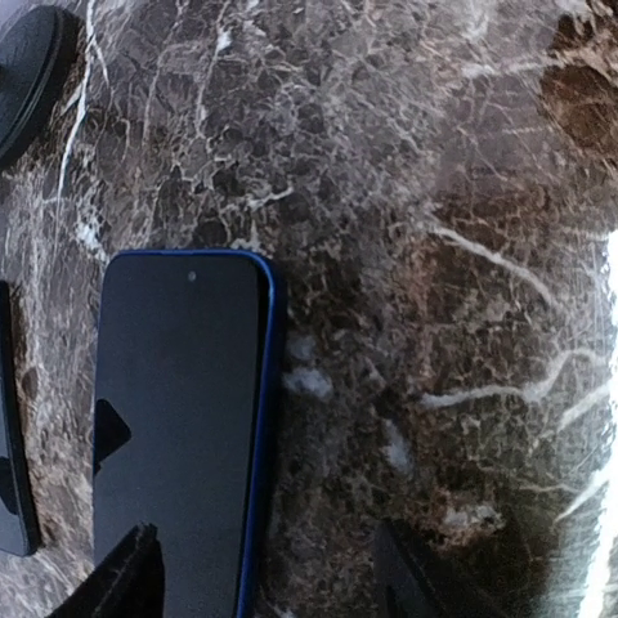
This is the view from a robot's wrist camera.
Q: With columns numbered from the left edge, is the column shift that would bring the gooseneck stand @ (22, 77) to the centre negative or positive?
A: positive
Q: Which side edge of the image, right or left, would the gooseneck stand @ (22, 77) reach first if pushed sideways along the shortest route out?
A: left
